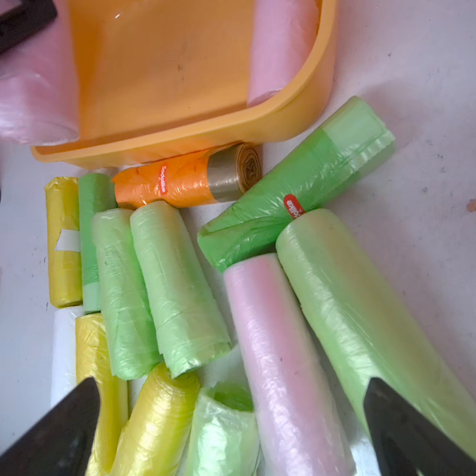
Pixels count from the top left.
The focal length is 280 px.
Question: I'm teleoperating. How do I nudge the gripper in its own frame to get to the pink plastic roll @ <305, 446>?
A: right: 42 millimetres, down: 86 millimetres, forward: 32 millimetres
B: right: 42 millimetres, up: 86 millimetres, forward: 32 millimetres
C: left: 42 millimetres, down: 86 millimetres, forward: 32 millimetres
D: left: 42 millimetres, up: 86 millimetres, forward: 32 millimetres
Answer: A

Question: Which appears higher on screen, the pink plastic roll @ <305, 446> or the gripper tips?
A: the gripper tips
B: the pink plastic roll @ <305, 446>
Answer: A

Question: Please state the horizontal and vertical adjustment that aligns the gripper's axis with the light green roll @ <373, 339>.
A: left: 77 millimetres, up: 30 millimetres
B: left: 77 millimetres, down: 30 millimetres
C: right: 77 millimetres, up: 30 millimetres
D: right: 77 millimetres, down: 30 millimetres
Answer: D

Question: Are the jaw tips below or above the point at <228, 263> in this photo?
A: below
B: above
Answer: A

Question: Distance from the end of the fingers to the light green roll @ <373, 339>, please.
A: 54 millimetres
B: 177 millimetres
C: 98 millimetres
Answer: C

